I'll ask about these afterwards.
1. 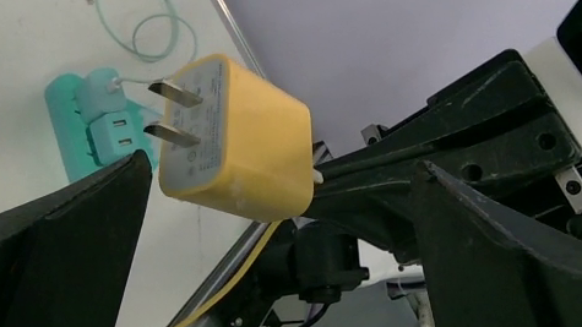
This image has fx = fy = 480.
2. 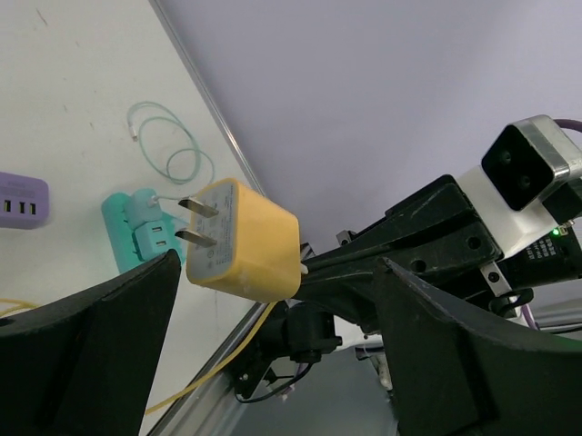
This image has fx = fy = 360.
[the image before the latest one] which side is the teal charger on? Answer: Left
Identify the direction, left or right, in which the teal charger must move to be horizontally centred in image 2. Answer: Right
